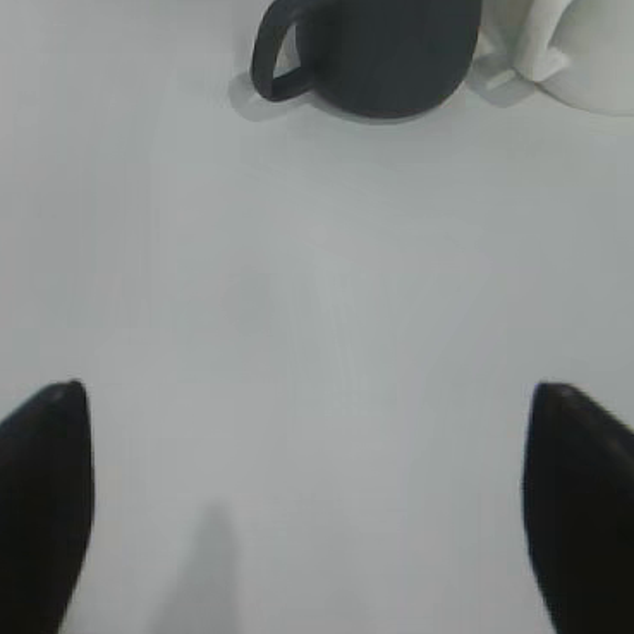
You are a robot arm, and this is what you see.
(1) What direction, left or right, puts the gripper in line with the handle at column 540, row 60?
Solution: Right, no doubt.
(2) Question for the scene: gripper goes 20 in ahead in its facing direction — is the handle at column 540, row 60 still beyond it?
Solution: no
